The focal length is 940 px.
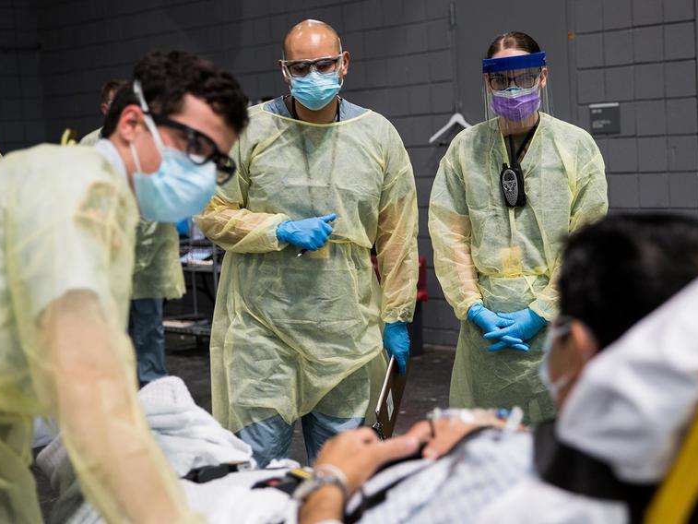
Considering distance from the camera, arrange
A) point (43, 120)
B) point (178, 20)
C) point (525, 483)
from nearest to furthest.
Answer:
1. point (525, 483)
2. point (178, 20)
3. point (43, 120)

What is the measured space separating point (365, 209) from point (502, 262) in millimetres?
464

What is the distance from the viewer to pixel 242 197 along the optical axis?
9.70ft

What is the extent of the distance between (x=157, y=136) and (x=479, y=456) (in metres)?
0.75

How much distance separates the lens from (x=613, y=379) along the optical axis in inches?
40.5

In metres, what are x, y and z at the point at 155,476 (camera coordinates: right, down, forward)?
(-0.28, 0.31, 1.34)

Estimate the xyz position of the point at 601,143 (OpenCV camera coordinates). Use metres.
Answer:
(1.32, -0.62, 4.95)

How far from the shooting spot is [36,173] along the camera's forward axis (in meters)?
1.42

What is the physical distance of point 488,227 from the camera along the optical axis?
9.25ft

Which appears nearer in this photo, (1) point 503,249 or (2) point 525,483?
(2) point 525,483

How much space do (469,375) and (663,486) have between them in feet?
6.02

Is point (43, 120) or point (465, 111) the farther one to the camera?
point (43, 120)

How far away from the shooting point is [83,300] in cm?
132

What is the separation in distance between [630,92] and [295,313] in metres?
2.69

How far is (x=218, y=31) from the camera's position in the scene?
6.64 metres

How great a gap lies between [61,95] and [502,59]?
594 cm

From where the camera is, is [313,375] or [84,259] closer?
[84,259]

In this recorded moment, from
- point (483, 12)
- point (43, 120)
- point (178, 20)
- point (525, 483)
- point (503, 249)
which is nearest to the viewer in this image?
point (525, 483)

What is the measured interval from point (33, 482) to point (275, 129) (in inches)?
59.4

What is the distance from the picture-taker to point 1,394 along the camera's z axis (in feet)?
4.87

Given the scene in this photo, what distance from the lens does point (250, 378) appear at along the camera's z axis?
286cm

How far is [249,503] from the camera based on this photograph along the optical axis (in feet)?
5.24

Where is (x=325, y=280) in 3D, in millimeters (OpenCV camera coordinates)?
(-74, 58, 2904)
